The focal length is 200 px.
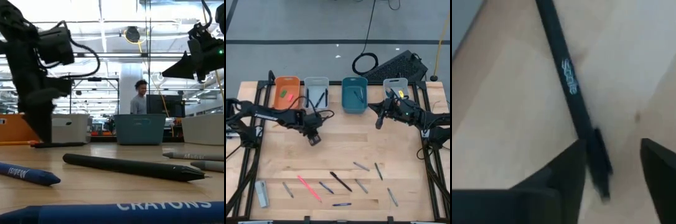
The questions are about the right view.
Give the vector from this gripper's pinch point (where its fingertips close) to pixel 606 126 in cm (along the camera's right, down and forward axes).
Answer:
(-0.2, -1.2, 1.0)

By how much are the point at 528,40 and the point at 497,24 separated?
0.021 m

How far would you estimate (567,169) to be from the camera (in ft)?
0.234

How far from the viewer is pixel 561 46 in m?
0.117

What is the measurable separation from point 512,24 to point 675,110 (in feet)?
0.357

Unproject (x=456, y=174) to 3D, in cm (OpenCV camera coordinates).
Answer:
(-6.4, 3.8, 13.2)

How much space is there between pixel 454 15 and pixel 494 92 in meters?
0.050

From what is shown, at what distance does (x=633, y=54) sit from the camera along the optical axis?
0.371 ft

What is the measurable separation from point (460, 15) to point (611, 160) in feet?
0.403

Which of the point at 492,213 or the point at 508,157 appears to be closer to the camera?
the point at 492,213

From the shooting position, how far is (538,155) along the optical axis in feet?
0.406

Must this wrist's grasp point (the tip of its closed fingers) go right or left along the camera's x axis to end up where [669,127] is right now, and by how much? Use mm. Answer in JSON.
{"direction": "right", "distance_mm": 34}

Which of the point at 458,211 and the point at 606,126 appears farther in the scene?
the point at 606,126

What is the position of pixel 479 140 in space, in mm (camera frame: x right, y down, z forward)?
(-50, 17, 130)

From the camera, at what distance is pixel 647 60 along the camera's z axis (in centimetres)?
11.2

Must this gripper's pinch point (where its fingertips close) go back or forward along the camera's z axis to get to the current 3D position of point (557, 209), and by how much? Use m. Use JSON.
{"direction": "back", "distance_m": 0.050}

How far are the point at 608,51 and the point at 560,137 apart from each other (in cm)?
5.8

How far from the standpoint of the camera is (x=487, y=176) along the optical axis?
0.129 metres

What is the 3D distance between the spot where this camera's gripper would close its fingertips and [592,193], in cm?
3.3

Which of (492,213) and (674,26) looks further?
(674,26)

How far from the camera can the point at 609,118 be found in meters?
0.116

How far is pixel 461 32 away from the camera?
128mm

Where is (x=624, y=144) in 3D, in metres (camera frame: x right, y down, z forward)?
(0.036, 0.019, 0.115)

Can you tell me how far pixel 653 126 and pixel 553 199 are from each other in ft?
0.269

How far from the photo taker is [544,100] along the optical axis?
4.82 inches
